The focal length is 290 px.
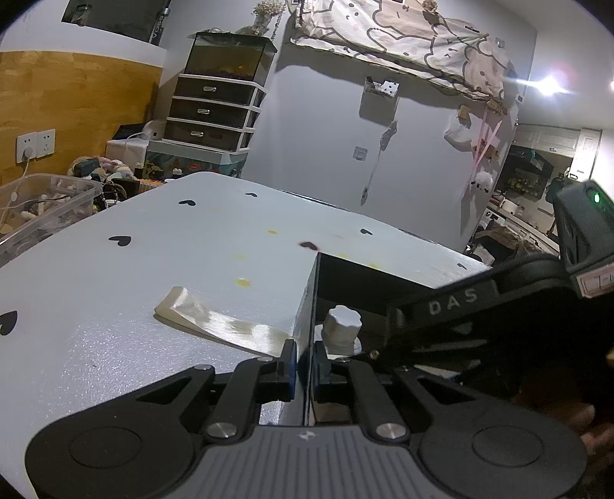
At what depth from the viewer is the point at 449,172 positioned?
1129 mm

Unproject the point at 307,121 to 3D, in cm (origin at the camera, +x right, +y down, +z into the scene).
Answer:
(0.4, -68.6, 110.8)

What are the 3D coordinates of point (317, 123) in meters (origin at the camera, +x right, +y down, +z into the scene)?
(0.049, -0.679, 1.106)

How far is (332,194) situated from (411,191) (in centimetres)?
36.6

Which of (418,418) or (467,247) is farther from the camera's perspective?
(467,247)

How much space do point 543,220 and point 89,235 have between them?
345.7 cm

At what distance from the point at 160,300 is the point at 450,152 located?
1.302 metres

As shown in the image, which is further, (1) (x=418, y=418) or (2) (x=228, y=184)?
(2) (x=228, y=184)

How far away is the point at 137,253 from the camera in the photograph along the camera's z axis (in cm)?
27.9

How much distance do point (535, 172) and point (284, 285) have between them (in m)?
3.521

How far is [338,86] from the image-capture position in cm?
101.1

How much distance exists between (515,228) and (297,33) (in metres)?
2.484

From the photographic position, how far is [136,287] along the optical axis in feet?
0.767

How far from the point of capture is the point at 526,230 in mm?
2010

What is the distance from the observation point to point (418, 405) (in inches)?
2.68

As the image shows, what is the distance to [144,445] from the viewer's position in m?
0.048

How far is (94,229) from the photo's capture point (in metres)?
0.290

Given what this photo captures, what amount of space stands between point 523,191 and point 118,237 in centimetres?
380.1

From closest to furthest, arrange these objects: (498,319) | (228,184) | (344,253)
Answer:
(498,319) → (344,253) → (228,184)

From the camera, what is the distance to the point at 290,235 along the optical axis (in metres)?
0.452

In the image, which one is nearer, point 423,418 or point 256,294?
point 423,418

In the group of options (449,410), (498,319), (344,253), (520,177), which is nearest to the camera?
(449,410)

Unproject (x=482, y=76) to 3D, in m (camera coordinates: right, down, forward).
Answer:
(0.782, -0.903, 0.840)
